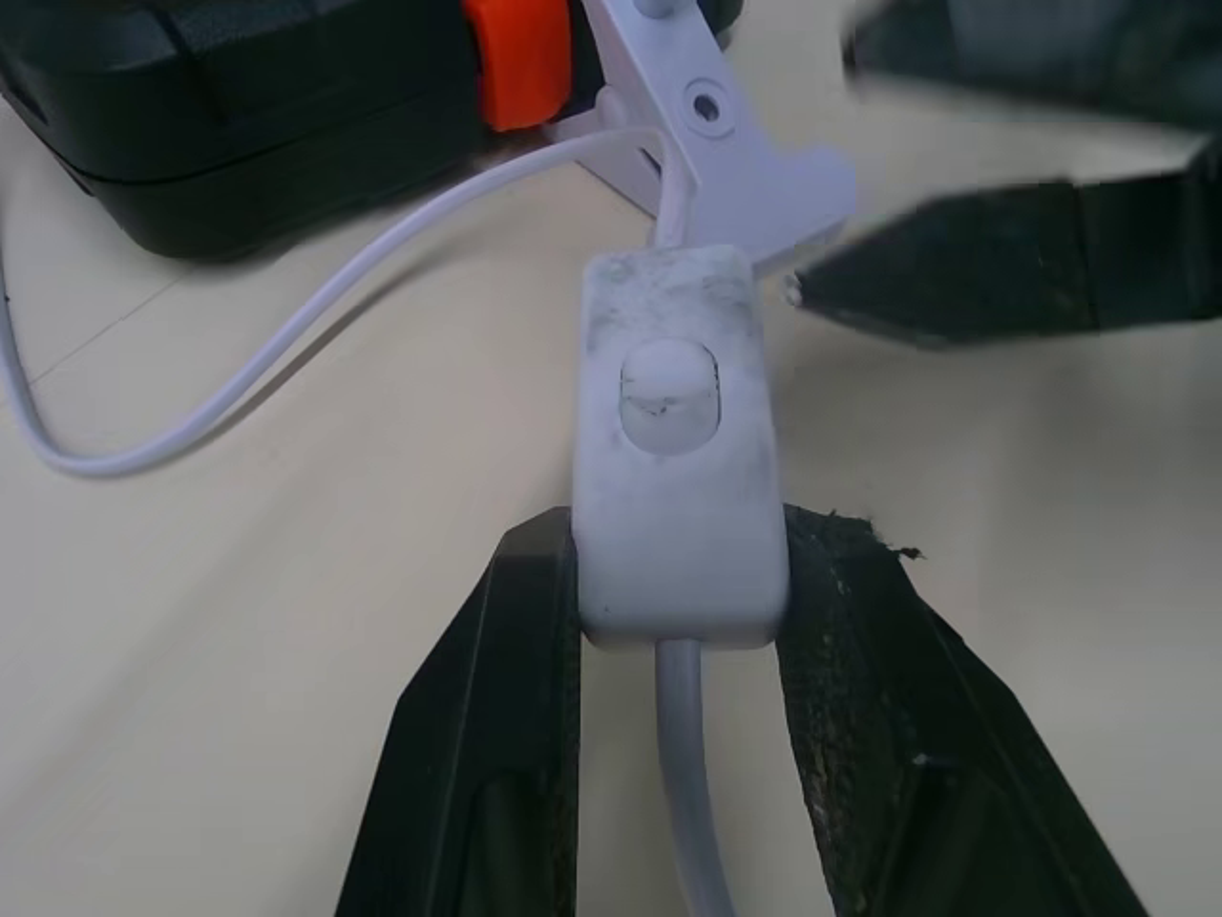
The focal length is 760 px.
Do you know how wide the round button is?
0.4in
